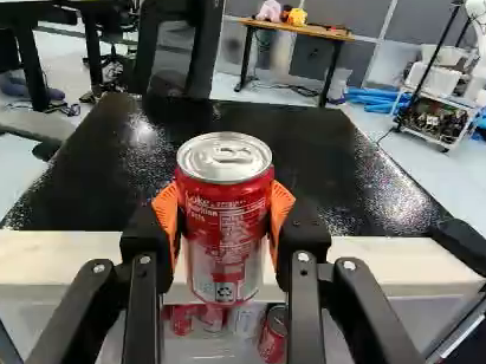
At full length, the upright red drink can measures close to 11.0 cm.
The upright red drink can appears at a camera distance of 14.5 cm.
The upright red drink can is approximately 4.4 cm in width.
